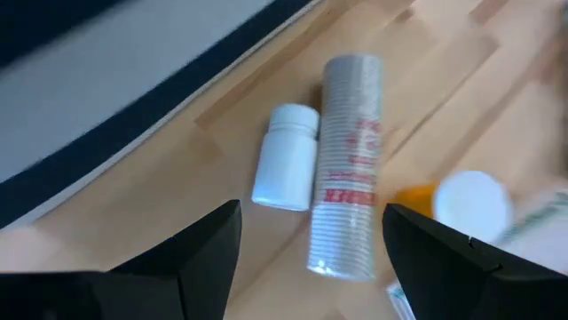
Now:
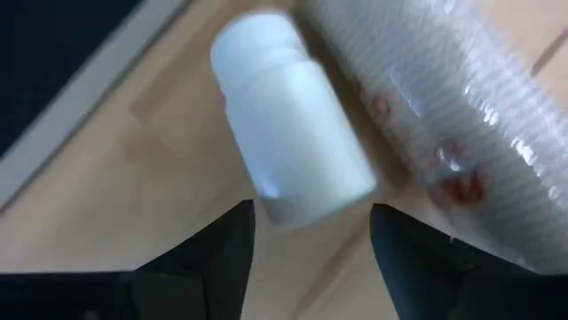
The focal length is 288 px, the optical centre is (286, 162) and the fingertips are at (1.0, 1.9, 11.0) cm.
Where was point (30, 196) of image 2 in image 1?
[119, 168]
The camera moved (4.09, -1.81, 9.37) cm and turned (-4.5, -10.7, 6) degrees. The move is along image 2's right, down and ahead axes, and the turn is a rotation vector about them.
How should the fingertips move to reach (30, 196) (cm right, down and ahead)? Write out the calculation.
In image 1: (119, 168)
Lens distortion: small
Corrected for the turn = (119, 168) rotated by (4.5, 10.7, -6) degrees = (185, 159)
Disparity in x = 185 − 30 = 155 px
Pixels from centre = 185 − 286 = -101 px
Depth = (focal length × move right − pixels from centre × move ahead) / disparity = (288 × 4.09 − (-101) × 9.37) / 155 = (1177.92 − (-946.37)) / 155 = 2124.29 / 155 = 13.7 cm
Right of the camera ≈ -12.4 cm
Down from the camera ≈ 1.6 cm
From the fingertips = (right, down, depth) − fingertips = (-12.4, 1.6, 13.7) − (1.0, 1.9, 11.0) = (-13.4, -0.3, 2.7) cm
Is that point where the fingertips would close? no
